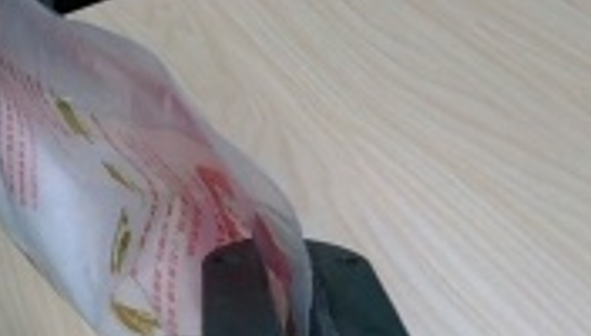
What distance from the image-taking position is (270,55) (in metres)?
0.506

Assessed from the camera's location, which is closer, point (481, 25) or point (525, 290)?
point (525, 290)

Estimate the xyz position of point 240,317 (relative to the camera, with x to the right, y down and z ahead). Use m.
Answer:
(-0.007, 0.018, 0.085)

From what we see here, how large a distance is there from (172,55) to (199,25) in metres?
0.039

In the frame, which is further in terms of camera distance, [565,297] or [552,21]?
[552,21]

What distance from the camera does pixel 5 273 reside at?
0.374 meters

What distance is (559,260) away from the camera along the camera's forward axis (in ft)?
1.166

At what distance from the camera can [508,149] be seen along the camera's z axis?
41.7 centimetres

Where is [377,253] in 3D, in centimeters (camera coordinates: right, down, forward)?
(4.0, 4.3, 36.6)

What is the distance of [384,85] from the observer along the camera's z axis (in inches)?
18.52

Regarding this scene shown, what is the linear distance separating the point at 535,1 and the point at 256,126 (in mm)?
216

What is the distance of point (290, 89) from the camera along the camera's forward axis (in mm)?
476

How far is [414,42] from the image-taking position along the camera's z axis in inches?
19.81

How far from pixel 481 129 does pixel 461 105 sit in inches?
0.94

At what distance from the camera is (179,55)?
0.517 metres
